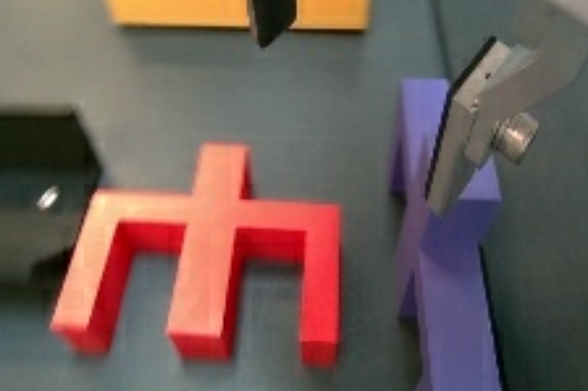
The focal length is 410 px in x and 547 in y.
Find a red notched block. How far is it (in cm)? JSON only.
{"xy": [213, 229], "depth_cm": 24.9}
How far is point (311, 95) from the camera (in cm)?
34.5
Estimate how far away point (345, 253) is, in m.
0.28
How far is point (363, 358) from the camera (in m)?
0.25
